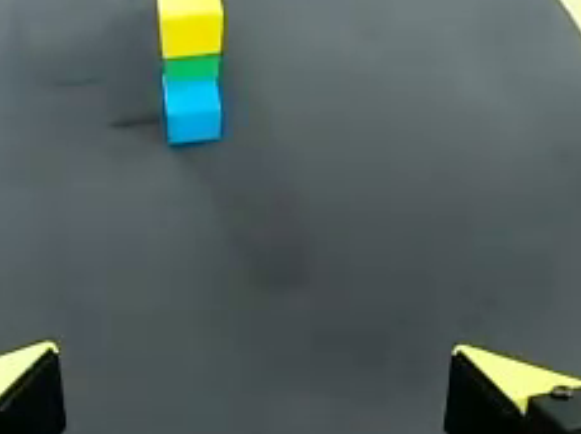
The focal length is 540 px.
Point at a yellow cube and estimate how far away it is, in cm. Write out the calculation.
Location: (186, 1)
Endpoints: (158, 19), (221, 14)
Apparent size = √((221 - 158)² + (19 - 14)²) = 63 px
Actual size ≈ 3.1 cm
Depth = focal length · actual size / apparent size = 540 · 3.1 / 63 = 26.6 cm
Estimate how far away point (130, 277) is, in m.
0.274
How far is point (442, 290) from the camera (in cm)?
28.0
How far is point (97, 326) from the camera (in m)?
0.258
